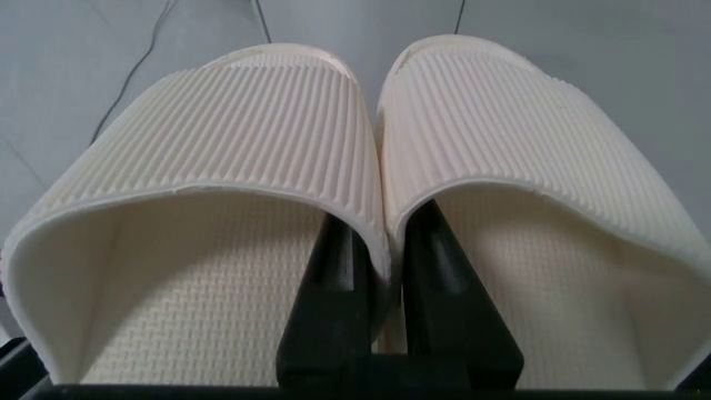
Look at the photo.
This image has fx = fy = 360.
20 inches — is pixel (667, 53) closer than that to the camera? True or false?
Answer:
true
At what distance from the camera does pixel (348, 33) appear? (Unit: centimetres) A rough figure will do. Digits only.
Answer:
38
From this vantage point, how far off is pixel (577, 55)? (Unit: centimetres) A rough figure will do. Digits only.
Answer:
23
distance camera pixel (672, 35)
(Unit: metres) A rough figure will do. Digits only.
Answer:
0.19
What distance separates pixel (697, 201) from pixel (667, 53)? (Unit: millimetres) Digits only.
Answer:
108
